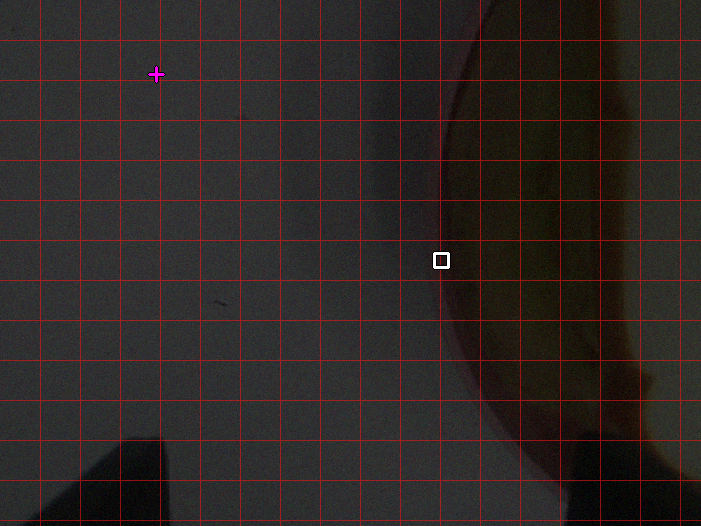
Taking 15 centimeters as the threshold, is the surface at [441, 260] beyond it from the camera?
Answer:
Yes
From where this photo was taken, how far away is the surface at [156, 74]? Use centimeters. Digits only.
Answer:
23.2
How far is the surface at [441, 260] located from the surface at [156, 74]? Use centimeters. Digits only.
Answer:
9.2
